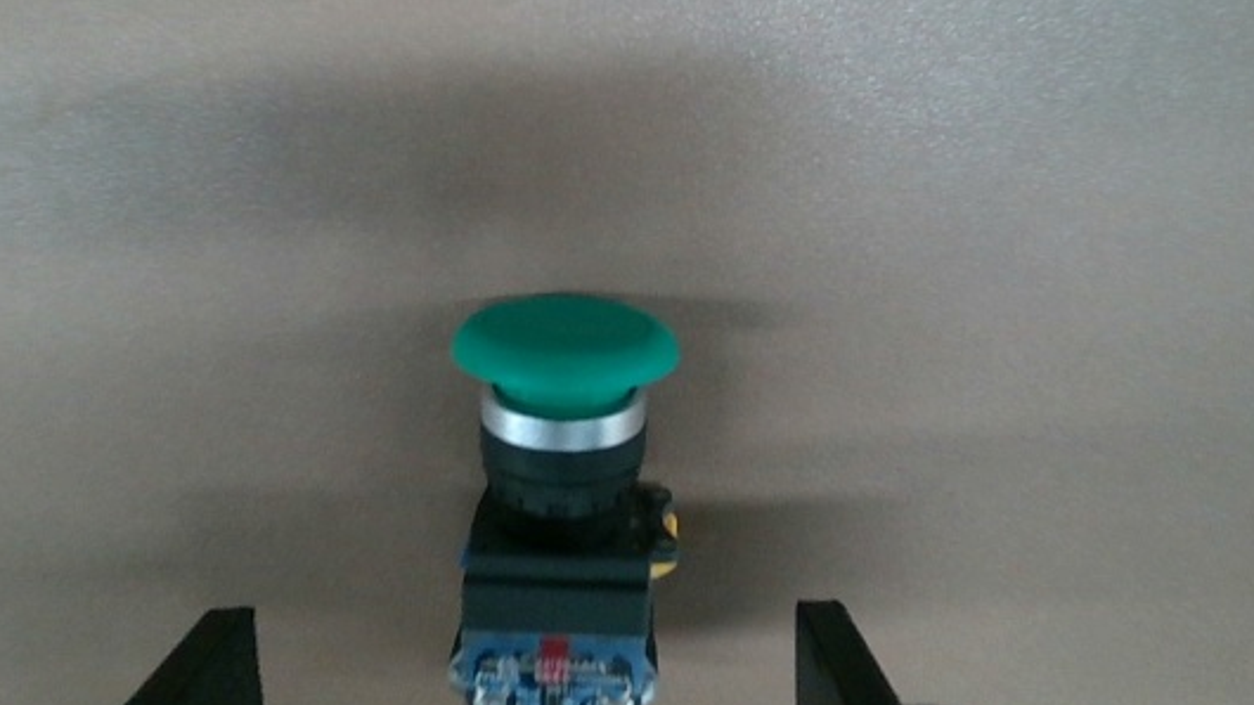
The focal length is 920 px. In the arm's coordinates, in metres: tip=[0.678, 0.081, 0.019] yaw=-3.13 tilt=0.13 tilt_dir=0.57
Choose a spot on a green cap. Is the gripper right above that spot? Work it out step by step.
Green cap: at (564, 351)
Going straight down, the gripper lands at: (527, 620)
Gap right in the picture ~ 0.009 m
Gap up in the picture ~ 0.051 m
Picture right, in the arm's axes = (cos(yaw), sin(yaw)) = (cos(-3.13), sin(-3.13)) = (-1.000, -0.012)
Picture up, in the arm's axes = (-sin(yaw), cos(yaw)) = (0.012, -1.000)
Move = gap right * picture right + gap up * picture up = 0.009 * (-1.000, -0.012) + 0.051 * (0.012, -1.000) = (-0.008, -0.051) m
New position = tip + move = (0.678, 0.081) + (-0.008, -0.051) = (0.670, 0.030) m
Distance to move = sqrt((-0.008)**2 + (-0.051)**2) = 0.052 m
Lined up (within 0.02 m)? 0.052 >= 0.02, so no
